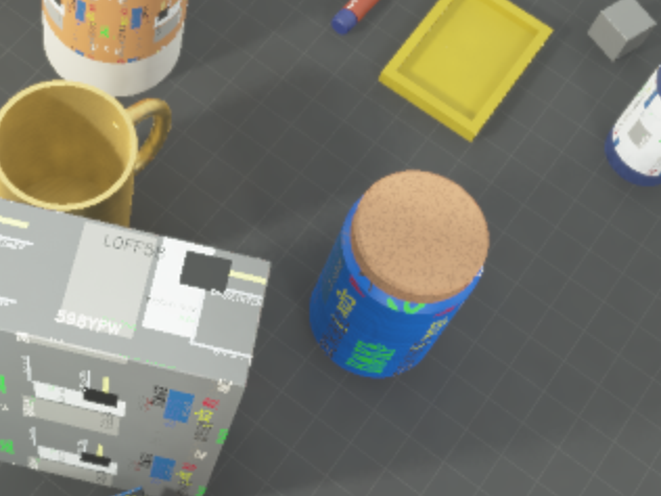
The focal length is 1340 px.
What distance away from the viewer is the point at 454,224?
688 mm

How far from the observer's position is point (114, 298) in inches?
21.53

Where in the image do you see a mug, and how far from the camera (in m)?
(74, 149), 0.766 m

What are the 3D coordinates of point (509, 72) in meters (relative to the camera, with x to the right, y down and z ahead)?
(0.115, -0.114, 0.876)

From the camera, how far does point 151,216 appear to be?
2.626 feet

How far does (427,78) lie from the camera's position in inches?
34.31

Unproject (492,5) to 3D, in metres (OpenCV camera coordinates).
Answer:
(0.108, -0.162, 0.900)

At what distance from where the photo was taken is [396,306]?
0.68m

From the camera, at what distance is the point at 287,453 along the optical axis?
75.7 cm

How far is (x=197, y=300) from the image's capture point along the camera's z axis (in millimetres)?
553

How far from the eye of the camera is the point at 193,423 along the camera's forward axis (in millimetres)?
600
